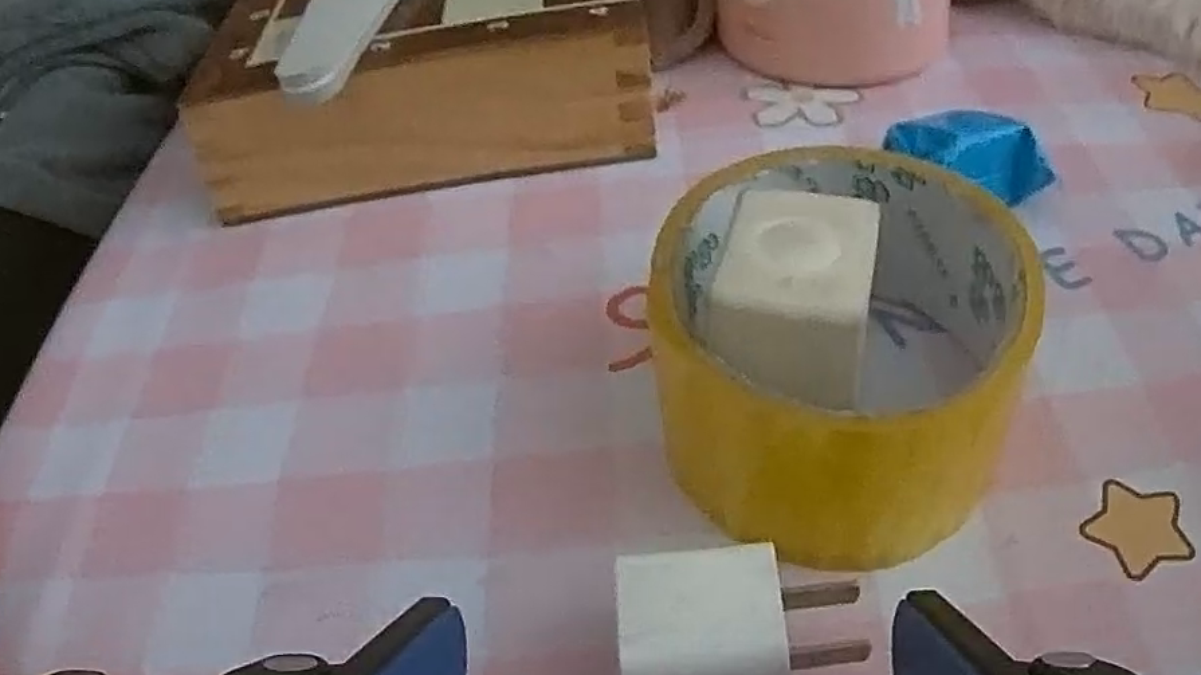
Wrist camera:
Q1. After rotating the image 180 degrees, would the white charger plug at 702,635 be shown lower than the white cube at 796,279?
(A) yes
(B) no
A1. (B)

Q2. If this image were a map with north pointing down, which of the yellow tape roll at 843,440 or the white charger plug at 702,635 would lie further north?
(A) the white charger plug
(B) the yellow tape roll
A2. (A)

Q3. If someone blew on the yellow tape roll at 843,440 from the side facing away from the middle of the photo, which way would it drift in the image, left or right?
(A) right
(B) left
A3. (B)

